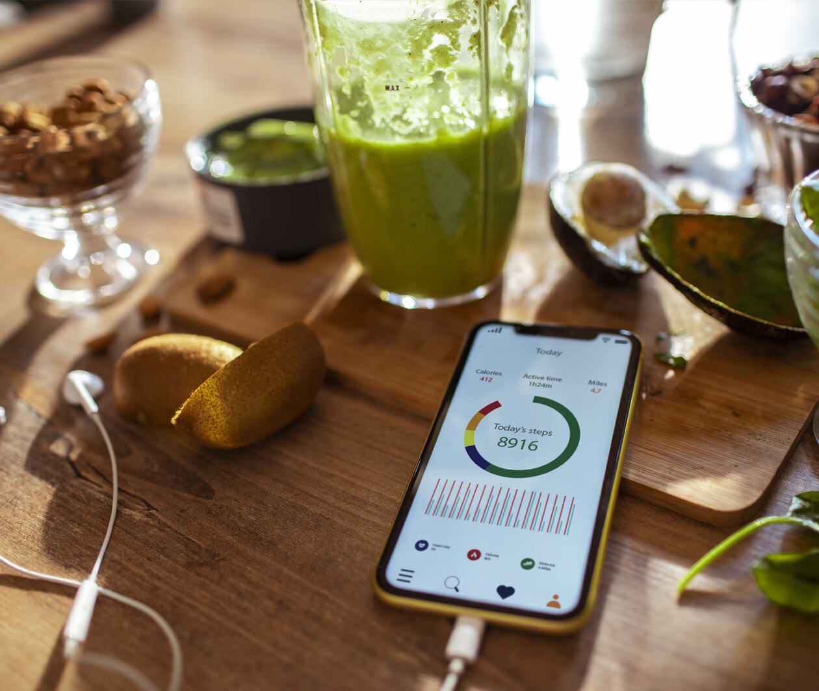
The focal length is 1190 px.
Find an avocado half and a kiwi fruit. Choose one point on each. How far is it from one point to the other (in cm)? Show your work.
Avocado half: pixel (727, 269), depth ≈ 55.1 cm
Kiwi fruit: pixel (255, 391), depth ≈ 50.7 cm
Gap in the image plane ≈ 21.9 cm
Depth gap = 55.1 − 50.7 = 4.4 cm
Distance = √(gap in the image plane² + depth gap²) = √(21.9² + 4.4²) = 22.3 cm
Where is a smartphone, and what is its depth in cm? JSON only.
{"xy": [517, 479], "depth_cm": 47.8}
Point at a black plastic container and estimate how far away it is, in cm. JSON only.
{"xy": [267, 202], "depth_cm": 63.0}
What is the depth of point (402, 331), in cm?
58.9
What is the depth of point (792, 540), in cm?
45.9
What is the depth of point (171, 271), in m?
0.668
